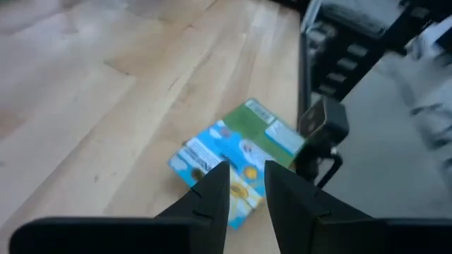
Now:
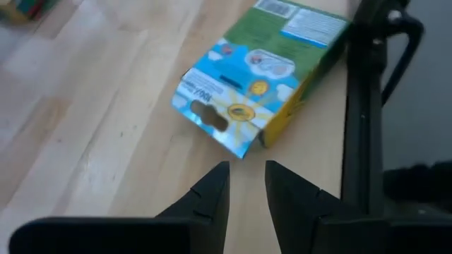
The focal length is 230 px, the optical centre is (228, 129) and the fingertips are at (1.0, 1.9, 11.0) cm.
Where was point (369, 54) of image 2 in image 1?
[309, 164]
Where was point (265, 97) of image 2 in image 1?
[255, 182]
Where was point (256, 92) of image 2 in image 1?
[249, 176]
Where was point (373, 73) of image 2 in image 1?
[310, 178]
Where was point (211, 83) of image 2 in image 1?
[212, 157]
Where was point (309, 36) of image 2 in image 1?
[283, 143]
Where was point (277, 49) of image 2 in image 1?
[262, 145]
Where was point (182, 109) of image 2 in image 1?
[181, 172]
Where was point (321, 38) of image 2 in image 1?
[290, 147]
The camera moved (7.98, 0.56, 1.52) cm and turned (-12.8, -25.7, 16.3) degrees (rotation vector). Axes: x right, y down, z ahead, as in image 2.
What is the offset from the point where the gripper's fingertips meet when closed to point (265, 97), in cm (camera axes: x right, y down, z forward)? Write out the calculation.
In image 1: (255, 182)
Lens distortion: small
Corrected for the turn = (255, 182) rotated by (12.8, 25.7, -16.3) degrees = (380, 107)
Parallax in x = 380 − 265 = 115 px
Pixels from centre = 380 − 228 = 152 px
Depth = (focal length × move right − pixels from centre × move ahead) / parallax = (230 × 7.98 − 152 × 1.52) / 115 = (1835.4 − 231.04) / 115 = 1604.36 / 115 = 14.0 cm
Right of the camera = (x − centre x) × depth / focal length = (265 − 228) × 14.0 / 230 = 2.3 cm
Down from the camera = (y − centre y) × depth / focal length = (97 − 129) × 14.0 / 230 = -1.9 cm
From the fingertips = (right, down, depth) − fingertips = (2.3, -1.9, 14.0) − (1.0, 1.9, 11.0) = (1.3, -3.8, 3.0) cm
Between the fingers? no
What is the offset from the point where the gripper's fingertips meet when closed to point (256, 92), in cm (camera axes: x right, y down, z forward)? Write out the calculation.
In image 1: (249, 176)
Lens distortion: small
Corrected for the turn = (249, 176) rotated by (12.8, 25.7, -16.3) degrees = (370, 102)
Parallax in x = 370 − 256 = 114 px
Pixels from centre = 370 − 228 = 142 px
Depth = (focal length × move right − pixels from centre × move ahead) / parallax = (230 × 7.98 − 142 × 1.52) / 114 = (1835.4 − 215.84) / 114 = 1619.56 / 114 = 14.2 cm
Right of the camera = (x − centre x) × depth / focal length = (256 − 228) × 14.2 / 230 = 1.7 cm
Down from the camera = (y − centre y) × depth / focal length = (92 − 129) × 14.2 / 230 = -2.3 cm
From the fingertips = (right, down, depth) − fingertips = (1.7, -2.3, 14.2) − (1.0, 1.9, 11.0) = (0.7, -4.2, 3.2) cm
Between the fingers? no
